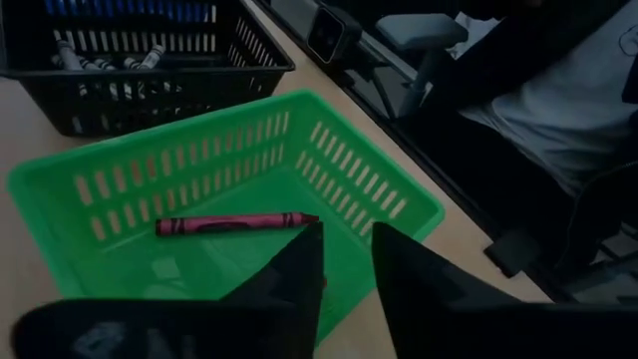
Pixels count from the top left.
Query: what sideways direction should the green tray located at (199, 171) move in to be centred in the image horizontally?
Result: right
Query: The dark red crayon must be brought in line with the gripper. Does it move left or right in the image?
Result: right
